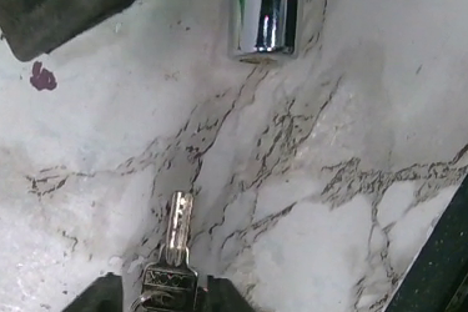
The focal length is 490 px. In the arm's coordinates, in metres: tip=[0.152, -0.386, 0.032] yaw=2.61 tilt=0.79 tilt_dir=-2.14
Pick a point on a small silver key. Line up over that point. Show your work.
Small silver key: pixel (172, 278)
Spot straight below the gripper: (164, 281)
Offset right in the picture ≈ 0.003 m
Offset up in the picture ≈ 0.001 m
Picture right, in the arm's axes = (cos(yaw), sin(yaw)) = (cos(2.61), sin(2.61)) = (-0.862, 0.507)
Picture up, in the arm's axes = (-sin(yaw), cos(yaw)) = (-0.507, -0.862)
Move = offset right × picture right + offset up × picture up = 0.003 × (-0.862, 0.507) + 0.001 × (-0.507, -0.862) = (-0.003, 0.001) m
Target = tip + move = (0.152, -0.386) + (-0.003, 0.001) = (0.149, -0.385) m
Distance to move = √((-0.003)² + 0.001²) = 0.003 m
Lined up to begin with (within 0.02 m)? 0.003 < 0.02, so yes
